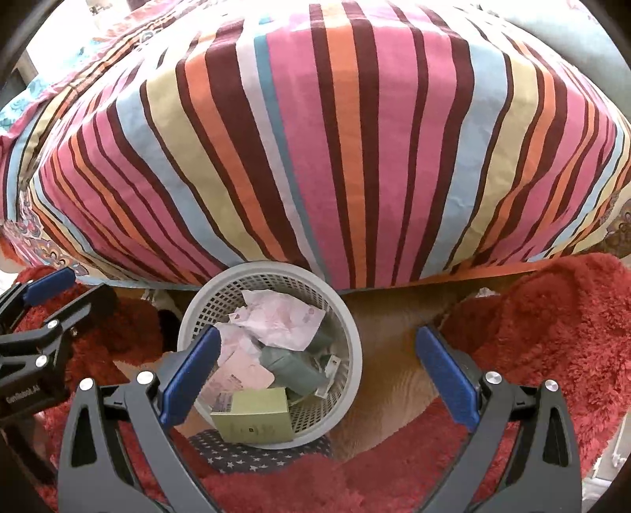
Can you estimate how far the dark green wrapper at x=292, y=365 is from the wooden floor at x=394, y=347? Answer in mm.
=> 274 mm
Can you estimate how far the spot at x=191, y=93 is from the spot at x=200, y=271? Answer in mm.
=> 261 mm
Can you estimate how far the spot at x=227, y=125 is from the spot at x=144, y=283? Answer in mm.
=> 438 mm
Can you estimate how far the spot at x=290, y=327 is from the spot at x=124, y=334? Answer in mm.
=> 300 mm
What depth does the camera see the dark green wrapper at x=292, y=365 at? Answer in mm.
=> 295 mm
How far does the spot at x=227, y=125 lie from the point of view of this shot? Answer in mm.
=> 148 mm
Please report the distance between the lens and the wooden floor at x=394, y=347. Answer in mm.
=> 480 mm
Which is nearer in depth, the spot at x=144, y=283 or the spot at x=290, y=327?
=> the spot at x=290, y=327
